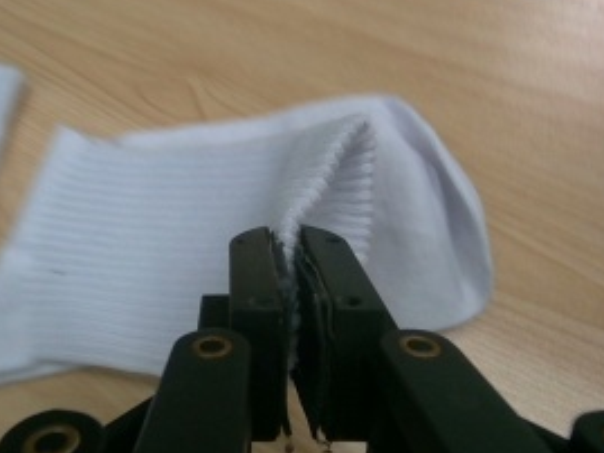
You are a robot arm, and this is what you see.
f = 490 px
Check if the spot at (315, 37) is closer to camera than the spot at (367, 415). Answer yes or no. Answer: No
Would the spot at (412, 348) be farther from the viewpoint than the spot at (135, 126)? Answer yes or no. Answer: No
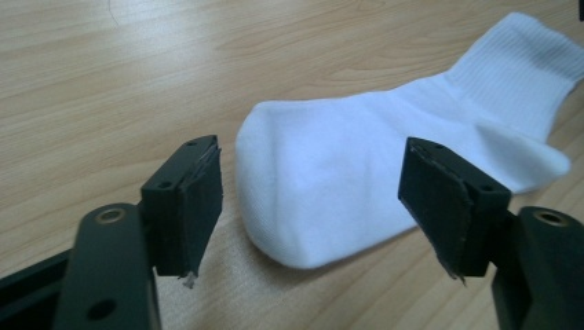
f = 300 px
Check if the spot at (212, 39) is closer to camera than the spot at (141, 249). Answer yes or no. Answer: No
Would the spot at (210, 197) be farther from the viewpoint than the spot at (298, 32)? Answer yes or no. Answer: No
